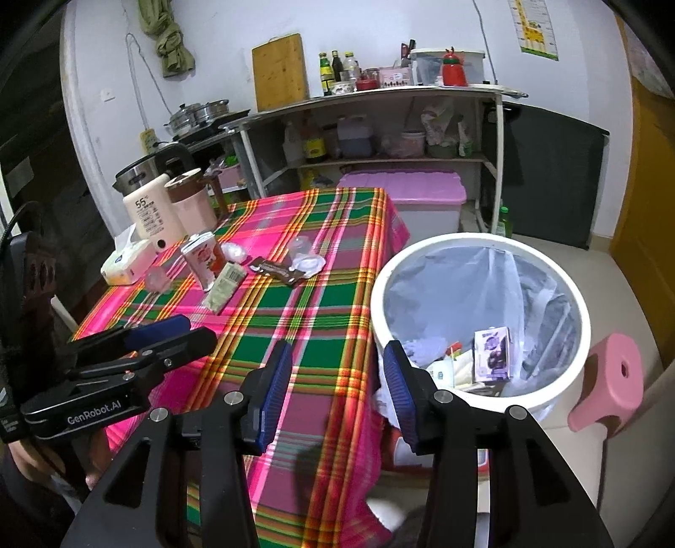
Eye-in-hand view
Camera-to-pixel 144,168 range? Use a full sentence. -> Relative to the camera, pixel 144,168 sits at a depth of 404 mm.
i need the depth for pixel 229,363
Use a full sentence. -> The distance between the lens and pixel 229,363 is 235 mm.
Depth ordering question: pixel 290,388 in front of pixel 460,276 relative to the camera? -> yes
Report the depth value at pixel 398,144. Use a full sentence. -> The distance between the camera and pixel 398,144 comes out to 1028 mm.
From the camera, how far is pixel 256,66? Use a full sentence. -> From the lens, pixel 256,66 is about 1003 mm away.
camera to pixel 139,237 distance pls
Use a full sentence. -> The depth at pixel 139,237 is 452 mm.
